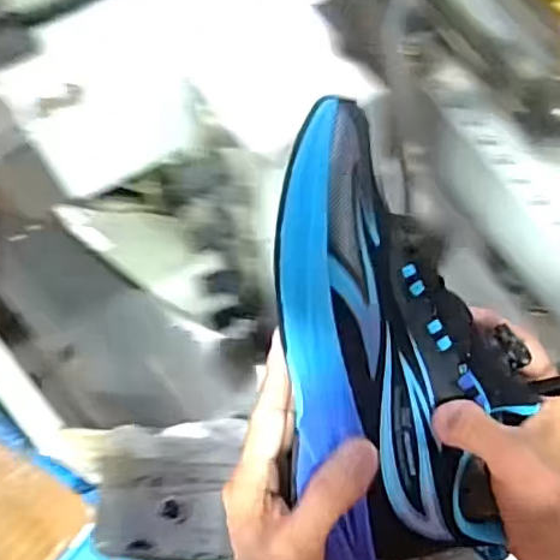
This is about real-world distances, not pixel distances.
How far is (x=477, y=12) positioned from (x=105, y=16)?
0.379 metres

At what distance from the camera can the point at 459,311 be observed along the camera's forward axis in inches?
14.36

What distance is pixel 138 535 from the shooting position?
74.7 centimetres

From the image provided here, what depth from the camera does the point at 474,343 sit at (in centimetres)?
35.4

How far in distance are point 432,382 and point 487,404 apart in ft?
0.112

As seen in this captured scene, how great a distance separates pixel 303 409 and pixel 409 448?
0.197 ft

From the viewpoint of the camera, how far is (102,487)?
0.756m

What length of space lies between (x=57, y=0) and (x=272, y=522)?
60.2 cm

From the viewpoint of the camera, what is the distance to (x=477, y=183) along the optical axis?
74.0cm

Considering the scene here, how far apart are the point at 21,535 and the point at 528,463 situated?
3.300 ft

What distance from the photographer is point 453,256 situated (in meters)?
0.958

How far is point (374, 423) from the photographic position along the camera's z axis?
1.091ft

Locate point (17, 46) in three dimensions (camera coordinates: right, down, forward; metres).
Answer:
(-0.243, -0.216, 0.743)

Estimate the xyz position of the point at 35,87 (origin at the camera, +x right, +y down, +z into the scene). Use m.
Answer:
(-0.231, -0.181, 0.749)

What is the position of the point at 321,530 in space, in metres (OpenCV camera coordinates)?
(0.022, 0.124, 0.316)

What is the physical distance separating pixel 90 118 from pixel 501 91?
0.439m

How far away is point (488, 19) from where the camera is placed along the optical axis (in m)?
0.674

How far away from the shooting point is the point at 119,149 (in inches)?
32.19
